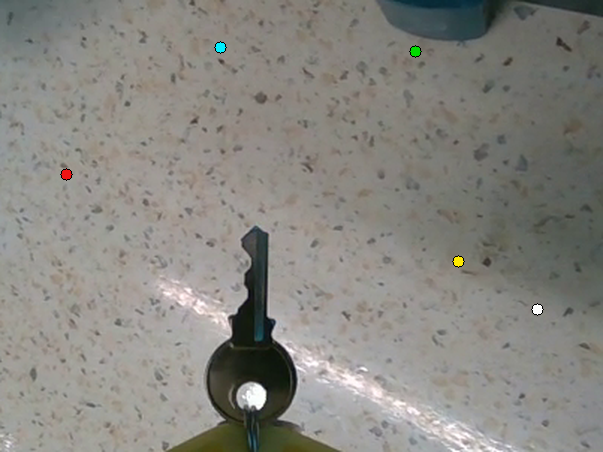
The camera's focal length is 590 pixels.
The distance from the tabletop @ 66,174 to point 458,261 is 13.4 cm.
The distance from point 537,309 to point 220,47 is 11.4 cm.
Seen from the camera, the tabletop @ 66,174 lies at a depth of 20.0 cm.
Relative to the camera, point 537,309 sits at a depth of 15.1 cm.
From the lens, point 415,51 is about 15.6 cm away.
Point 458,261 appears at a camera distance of 15.7 cm.
